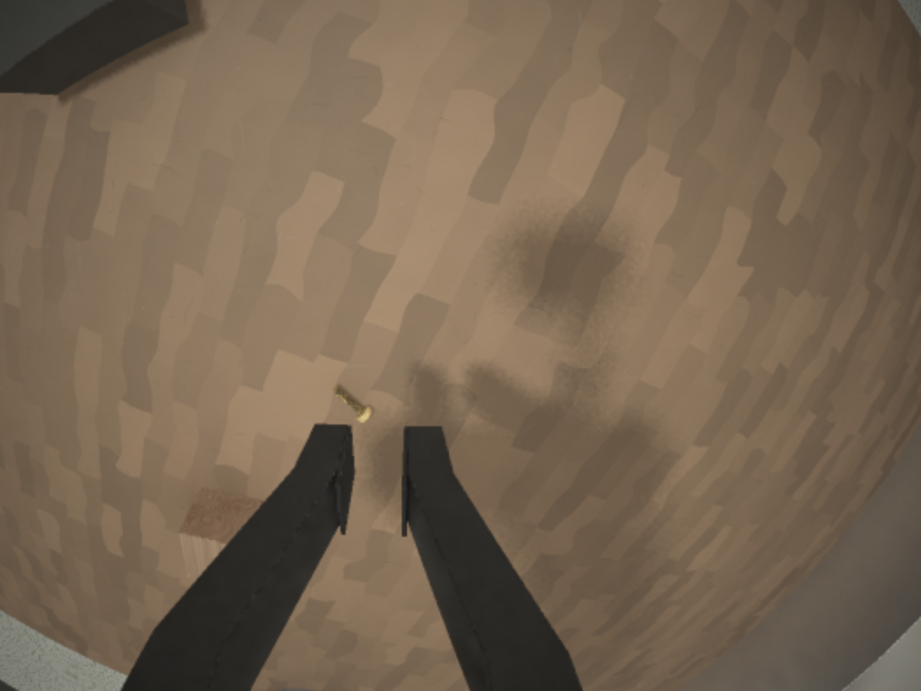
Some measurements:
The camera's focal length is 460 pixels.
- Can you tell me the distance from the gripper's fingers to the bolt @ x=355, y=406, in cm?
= 11.6
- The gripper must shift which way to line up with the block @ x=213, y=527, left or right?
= left
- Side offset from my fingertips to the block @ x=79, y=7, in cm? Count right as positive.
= -12.4
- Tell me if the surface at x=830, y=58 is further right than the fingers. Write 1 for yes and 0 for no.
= 1
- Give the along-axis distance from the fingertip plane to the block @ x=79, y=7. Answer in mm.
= 51
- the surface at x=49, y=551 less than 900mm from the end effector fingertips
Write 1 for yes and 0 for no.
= 1
